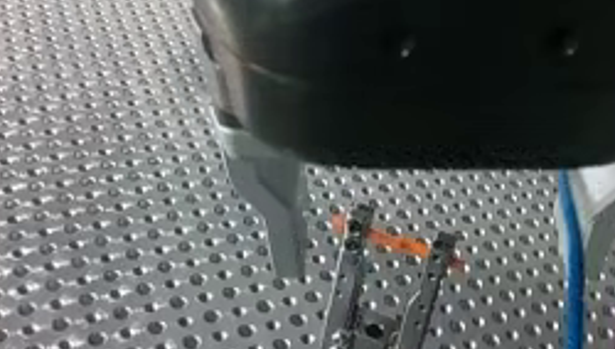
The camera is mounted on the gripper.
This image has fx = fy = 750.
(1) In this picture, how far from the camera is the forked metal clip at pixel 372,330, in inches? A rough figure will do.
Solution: Roughly 9 in from the viewpoint.
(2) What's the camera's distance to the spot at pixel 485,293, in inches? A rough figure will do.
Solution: Maybe 17 in.
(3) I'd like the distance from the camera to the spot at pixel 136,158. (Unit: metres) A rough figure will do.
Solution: Depth: 0.50 m.
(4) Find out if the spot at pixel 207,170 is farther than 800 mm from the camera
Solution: no
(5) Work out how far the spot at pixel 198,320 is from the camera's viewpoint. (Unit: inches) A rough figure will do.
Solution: It's roughly 15 in from the lens.
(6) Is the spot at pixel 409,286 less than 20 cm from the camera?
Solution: no
